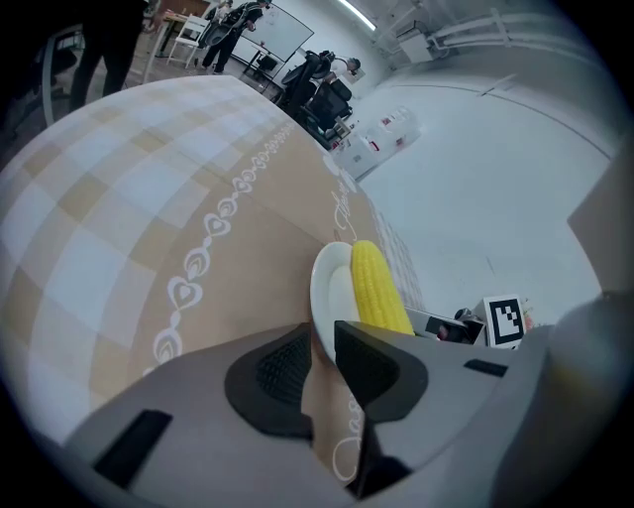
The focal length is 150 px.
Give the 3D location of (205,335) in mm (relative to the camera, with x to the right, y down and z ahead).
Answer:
(-60, 47, 61)

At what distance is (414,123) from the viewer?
878 millimetres

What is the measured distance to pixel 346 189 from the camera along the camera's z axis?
1.081 ft

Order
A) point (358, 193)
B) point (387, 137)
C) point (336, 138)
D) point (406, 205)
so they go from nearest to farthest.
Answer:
point (358, 193) → point (406, 205) → point (387, 137) → point (336, 138)

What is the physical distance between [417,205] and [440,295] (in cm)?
51.3

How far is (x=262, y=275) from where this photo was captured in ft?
0.335

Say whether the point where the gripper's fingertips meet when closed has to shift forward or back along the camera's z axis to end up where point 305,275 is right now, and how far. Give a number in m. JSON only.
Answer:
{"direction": "forward", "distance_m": 0.022}

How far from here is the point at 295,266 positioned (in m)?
0.128

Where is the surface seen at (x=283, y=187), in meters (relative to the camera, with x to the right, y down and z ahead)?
(-0.040, -0.070, 0.163)

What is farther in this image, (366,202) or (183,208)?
(366,202)

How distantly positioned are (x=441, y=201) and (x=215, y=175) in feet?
3.062

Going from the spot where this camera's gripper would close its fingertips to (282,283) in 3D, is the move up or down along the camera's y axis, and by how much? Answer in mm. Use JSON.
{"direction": "up", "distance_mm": 26}

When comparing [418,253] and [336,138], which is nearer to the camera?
[418,253]

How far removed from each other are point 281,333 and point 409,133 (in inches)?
61.04

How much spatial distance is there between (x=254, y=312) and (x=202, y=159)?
13.1cm

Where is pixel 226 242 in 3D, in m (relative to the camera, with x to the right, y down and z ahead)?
(-0.062, -0.003, 0.092)

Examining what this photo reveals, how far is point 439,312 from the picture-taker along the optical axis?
0.457 metres

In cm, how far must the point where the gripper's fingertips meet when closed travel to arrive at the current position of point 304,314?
2.1

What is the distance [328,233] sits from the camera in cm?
19.0

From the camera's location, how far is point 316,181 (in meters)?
0.233

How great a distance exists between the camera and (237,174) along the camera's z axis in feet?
0.397

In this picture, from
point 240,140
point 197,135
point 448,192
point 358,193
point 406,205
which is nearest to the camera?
point 197,135

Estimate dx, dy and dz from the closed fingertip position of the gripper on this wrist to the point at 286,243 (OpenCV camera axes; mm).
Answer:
(-36, -57, 22)

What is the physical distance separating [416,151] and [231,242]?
4.530 feet

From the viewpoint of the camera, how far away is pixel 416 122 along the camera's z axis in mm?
869

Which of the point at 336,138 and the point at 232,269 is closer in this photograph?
the point at 232,269

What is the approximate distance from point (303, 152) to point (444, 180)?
2.917 ft
